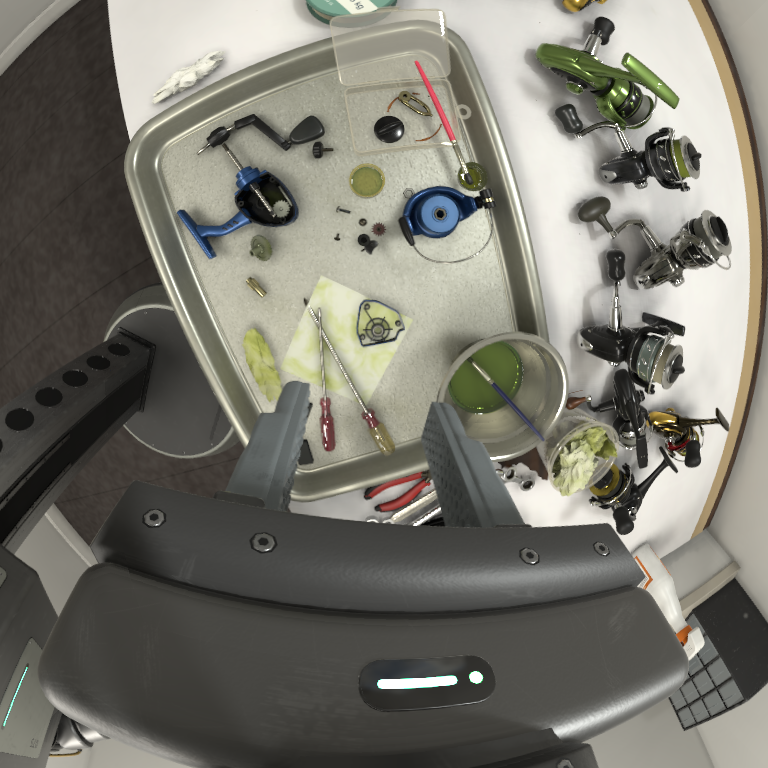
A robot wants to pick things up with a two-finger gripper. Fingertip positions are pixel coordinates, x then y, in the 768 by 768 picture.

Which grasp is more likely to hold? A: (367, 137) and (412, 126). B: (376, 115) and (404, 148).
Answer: A

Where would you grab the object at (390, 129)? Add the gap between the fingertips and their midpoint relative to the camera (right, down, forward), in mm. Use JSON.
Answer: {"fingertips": [[363, 137], [416, 125]], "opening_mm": 48, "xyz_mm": [5, -218, 252]}

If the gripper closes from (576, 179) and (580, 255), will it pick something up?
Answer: No

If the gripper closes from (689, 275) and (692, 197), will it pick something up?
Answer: Yes

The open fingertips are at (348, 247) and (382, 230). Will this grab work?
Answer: No

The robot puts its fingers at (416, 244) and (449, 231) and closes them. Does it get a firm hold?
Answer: No

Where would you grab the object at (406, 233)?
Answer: [[393, 248], [426, 232]]

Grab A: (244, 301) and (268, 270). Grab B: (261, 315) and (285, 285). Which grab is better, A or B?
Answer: A

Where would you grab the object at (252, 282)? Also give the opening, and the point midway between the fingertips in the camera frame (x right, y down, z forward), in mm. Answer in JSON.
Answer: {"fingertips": [[247, 299], [267, 273]], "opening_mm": 31, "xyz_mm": [-116, -89, 302]}

